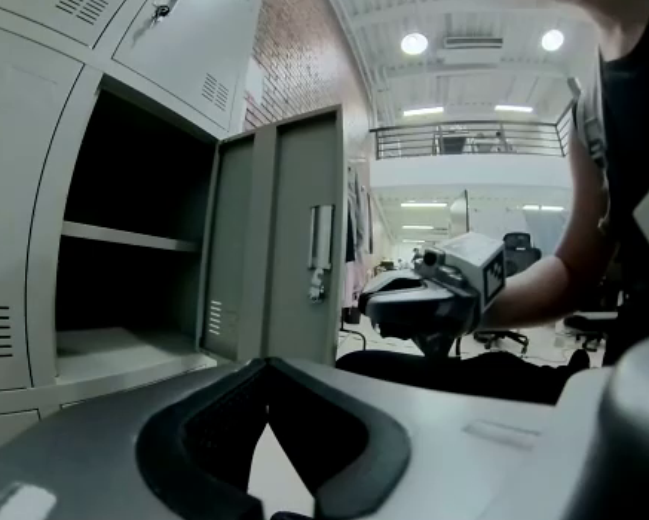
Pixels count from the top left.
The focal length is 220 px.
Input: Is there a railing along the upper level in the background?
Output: Yes, there is.
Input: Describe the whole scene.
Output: A bank of light grey metal lockers stands on the left, and one compartment is open with a shelf inside and nothing visible on it. On the right, a person in dark clothes is partly in view beside a dark and silver device. Behind them is a bright white room with office chairs, a brick wall and an upper level.
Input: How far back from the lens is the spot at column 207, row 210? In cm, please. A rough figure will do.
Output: 40
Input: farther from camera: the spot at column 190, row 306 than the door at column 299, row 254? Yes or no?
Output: yes
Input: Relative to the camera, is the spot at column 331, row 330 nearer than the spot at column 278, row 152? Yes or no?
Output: yes
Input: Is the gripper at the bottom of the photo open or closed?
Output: The two dark fingers look partly open, with a gap between them.
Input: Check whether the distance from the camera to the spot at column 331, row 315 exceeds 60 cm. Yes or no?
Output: no
